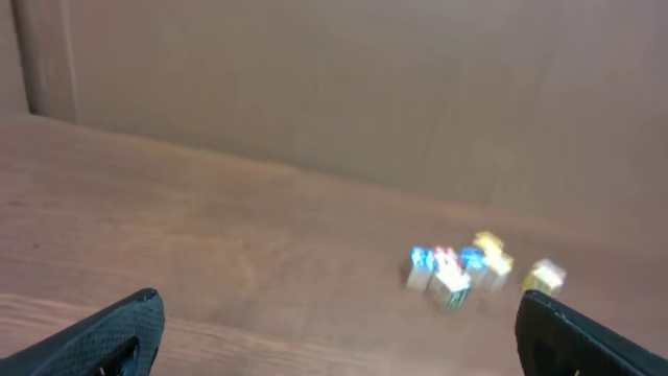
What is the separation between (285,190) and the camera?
21.20 inches

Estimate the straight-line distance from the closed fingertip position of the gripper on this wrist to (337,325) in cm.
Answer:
24.7

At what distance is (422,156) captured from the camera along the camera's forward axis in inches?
24.33

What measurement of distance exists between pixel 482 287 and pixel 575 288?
15.2 cm

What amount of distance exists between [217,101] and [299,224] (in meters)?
0.287

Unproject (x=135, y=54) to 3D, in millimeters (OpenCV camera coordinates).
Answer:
(-341, -228, 572)

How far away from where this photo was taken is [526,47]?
0.535 m

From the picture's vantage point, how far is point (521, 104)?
574 millimetres

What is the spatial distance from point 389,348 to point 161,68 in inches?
22.18

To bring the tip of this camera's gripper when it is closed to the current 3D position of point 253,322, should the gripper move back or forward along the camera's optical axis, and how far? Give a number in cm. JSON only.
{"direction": "forward", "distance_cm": 21.1}

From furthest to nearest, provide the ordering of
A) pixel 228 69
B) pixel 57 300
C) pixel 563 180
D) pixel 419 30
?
1. pixel 563 180
2. pixel 228 69
3. pixel 419 30
4. pixel 57 300

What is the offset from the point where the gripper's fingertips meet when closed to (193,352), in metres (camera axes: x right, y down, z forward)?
(-0.112, 0.096, 0.173)

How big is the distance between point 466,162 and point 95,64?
0.679m

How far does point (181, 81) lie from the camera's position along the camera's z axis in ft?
1.921

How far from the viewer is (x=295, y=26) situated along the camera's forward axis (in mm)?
537

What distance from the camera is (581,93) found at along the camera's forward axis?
22.17 inches

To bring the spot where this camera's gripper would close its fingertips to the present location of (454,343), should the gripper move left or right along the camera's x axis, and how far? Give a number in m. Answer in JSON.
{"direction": "right", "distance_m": 0.118}

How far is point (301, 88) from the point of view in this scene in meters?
0.577

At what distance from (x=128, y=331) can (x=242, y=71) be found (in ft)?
1.834

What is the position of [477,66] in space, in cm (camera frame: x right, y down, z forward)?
(23.2, -20.0, 55.0)

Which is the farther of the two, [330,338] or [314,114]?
[314,114]

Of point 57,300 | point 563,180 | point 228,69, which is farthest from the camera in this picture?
point 563,180

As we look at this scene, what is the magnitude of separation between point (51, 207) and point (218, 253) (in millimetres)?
204

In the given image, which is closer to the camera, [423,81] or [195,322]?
[195,322]

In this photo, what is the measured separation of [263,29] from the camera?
1.777ft

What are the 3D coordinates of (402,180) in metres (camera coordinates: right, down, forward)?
(0.126, -0.016, 0.640)

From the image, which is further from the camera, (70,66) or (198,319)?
(70,66)
